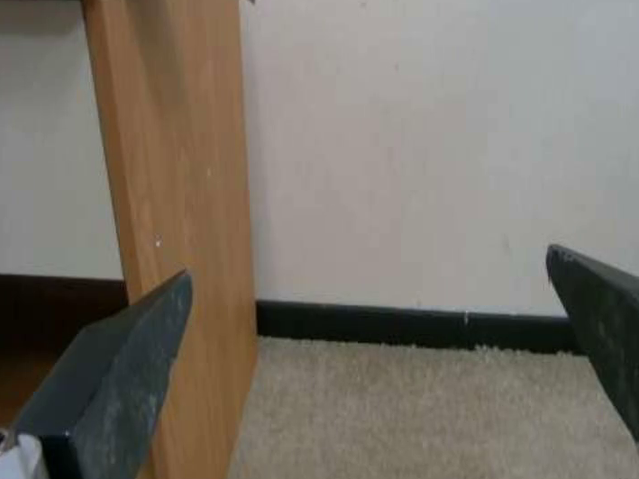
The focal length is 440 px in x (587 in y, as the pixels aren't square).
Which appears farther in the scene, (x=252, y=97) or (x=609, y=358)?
(x=252, y=97)

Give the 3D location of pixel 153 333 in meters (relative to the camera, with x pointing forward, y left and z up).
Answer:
(0.105, 0.039, -0.016)

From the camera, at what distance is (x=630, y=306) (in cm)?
9.1

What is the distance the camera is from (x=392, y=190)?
2.278 ft

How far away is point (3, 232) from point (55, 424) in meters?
0.331

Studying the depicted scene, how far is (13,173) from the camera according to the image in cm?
32.3

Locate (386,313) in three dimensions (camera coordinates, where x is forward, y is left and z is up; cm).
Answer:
(77.0, -11.8, -9.7)

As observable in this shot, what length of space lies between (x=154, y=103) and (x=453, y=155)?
463 mm

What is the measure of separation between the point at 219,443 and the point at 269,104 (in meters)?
0.359

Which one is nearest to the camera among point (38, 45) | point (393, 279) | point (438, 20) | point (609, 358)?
point (609, 358)

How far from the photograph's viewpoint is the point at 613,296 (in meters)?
0.096

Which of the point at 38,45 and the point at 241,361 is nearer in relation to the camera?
the point at 38,45

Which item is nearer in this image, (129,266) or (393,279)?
(129,266)

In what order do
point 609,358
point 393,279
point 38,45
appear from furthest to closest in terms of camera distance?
1. point 393,279
2. point 38,45
3. point 609,358

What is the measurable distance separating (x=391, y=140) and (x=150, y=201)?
41.1 centimetres

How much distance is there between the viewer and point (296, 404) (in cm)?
67.6

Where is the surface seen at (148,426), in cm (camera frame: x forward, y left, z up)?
(10.1, 3.8, -3.2)

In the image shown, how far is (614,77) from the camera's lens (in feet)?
2.009

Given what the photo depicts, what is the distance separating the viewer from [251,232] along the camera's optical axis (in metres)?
0.728

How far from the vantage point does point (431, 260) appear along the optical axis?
73.2 cm

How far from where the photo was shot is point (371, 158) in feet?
2.224

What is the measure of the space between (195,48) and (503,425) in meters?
0.563

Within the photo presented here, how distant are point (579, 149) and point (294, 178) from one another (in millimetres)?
438
